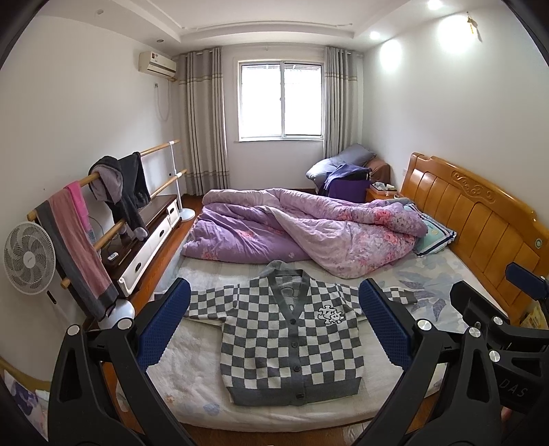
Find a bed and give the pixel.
(429, 292)
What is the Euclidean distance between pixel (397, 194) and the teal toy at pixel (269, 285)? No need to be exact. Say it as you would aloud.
Teal toy not visible.
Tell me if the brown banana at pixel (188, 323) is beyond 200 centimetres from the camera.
No brown banana in view.
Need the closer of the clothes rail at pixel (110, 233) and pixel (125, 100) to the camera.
The clothes rail at pixel (110, 233).
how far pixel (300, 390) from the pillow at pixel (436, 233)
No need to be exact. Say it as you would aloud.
One hundred thirty-seven centimetres.
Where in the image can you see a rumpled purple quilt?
(302, 226)
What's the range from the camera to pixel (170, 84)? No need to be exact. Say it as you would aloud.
Two hundred fifty-seven centimetres.
